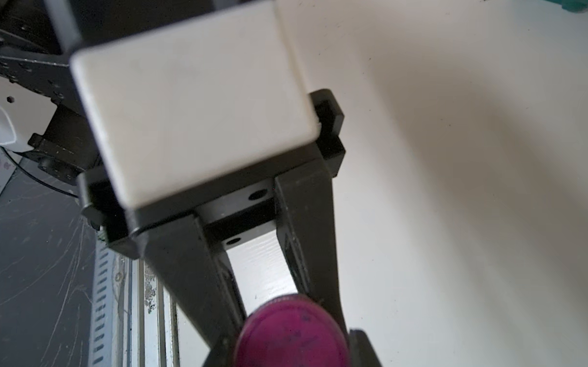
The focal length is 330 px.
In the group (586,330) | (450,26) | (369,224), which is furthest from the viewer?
(450,26)

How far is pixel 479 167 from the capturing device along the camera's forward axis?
268 mm

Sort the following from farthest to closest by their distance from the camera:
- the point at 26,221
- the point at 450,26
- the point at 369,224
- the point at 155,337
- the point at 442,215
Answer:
the point at 26,221 > the point at 155,337 > the point at 450,26 > the point at 369,224 > the point at 442,215

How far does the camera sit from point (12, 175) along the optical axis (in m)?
0.66

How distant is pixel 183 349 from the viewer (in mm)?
336

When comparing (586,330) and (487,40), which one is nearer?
(586,330)

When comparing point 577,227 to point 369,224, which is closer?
point 577,227

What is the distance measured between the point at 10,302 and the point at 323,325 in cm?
61.2

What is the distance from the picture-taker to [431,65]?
0.32 meters

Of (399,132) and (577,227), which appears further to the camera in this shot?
(399,132)

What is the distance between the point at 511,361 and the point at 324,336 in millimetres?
193

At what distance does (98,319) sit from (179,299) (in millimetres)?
381

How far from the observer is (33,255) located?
516mm

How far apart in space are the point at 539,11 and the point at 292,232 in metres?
0.32

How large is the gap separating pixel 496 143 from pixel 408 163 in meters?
0.07

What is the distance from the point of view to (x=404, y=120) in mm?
312

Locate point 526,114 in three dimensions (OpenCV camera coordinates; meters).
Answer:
(0.187, -0.052, 0.265)

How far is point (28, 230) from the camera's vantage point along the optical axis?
1.797 ft

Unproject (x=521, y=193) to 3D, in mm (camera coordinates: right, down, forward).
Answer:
(170, 6, 249)

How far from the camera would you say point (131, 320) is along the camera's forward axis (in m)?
0.38

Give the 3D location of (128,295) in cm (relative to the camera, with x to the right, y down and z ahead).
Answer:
(-19.8, 12.4, 39.1)

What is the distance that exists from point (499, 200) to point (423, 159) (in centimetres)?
6.5

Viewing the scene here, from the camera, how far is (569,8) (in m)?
0.27
